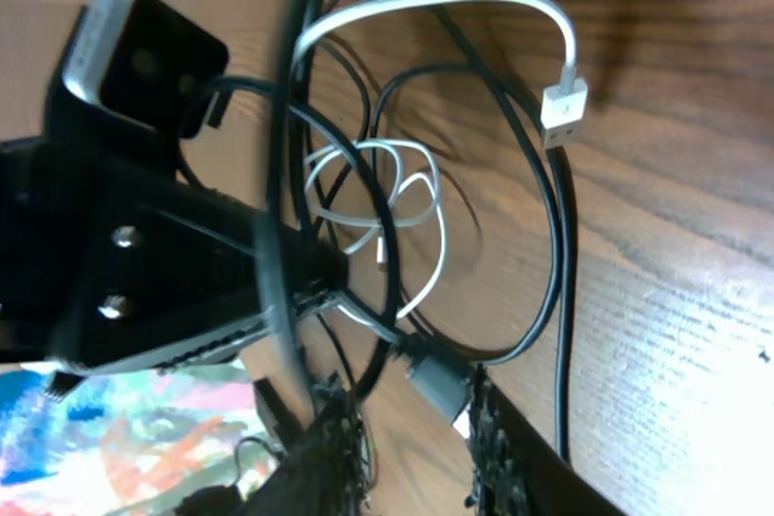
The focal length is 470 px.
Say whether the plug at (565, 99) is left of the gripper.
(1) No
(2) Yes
(1) No

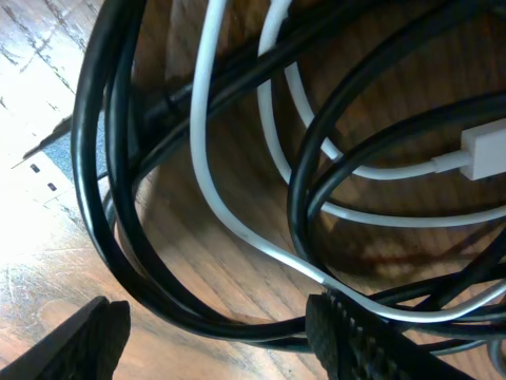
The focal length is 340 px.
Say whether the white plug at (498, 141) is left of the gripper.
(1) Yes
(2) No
(2) No

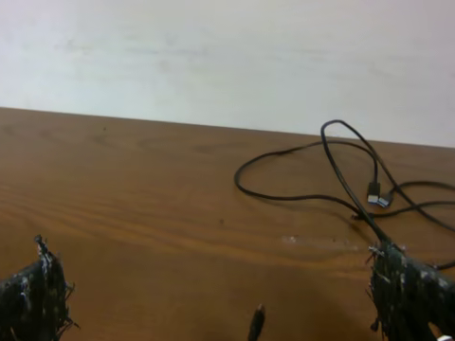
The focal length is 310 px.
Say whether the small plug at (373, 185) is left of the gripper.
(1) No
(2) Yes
(1) No

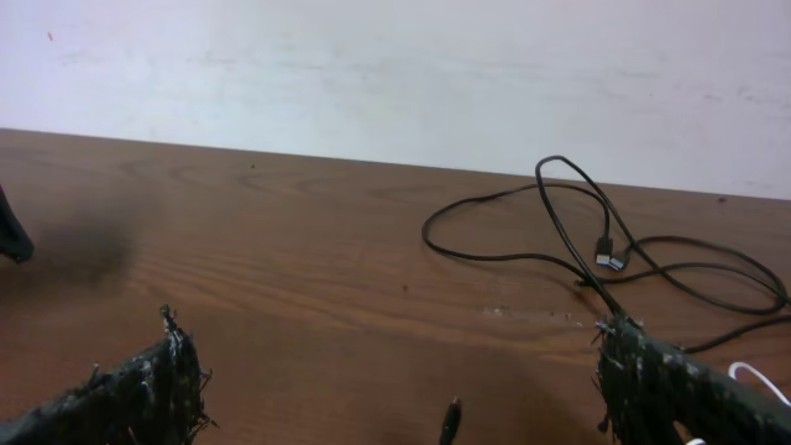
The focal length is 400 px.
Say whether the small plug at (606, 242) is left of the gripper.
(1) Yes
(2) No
(2) No

